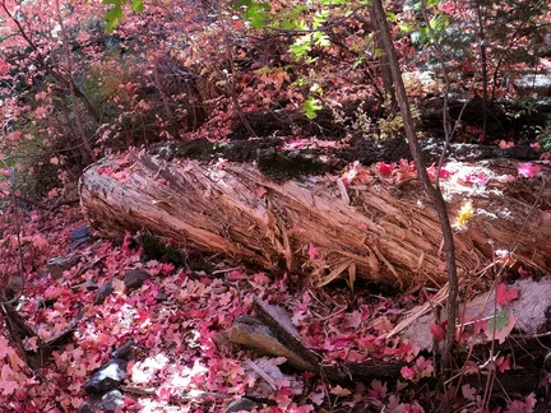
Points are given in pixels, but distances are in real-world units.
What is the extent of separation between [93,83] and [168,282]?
6465 millimetres

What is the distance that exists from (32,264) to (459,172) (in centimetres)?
579

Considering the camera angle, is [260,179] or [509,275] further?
[260,179]

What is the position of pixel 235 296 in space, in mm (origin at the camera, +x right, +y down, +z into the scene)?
(-340, 766, 4619)

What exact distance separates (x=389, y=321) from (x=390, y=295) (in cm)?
41

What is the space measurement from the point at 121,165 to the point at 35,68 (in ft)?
15.9

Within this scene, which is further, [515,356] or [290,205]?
[290,205]

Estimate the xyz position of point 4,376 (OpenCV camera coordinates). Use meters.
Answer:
(-2.09, 1.31, 4.25)

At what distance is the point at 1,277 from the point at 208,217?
218cm

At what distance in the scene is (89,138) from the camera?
9045 millimetres

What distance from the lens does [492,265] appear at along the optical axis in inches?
133

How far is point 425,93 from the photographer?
21.8 ft

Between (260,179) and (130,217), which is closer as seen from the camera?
(260,179)

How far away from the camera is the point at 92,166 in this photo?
22.0 ft

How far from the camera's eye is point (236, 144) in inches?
201

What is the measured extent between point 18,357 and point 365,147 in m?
3.28

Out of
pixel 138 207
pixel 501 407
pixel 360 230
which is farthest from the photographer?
pixel 138 207

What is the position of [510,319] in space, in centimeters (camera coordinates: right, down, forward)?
(138, 66, 312)

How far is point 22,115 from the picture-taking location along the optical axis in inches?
428

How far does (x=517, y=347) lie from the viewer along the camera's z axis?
3.14 meters

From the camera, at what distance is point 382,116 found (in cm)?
664

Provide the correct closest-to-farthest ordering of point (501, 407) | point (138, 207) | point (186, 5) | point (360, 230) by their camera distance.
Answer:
point (501, 407) → point (360, 230) → point (138, 207) → point (186, 5)

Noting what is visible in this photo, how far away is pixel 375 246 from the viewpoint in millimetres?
3997
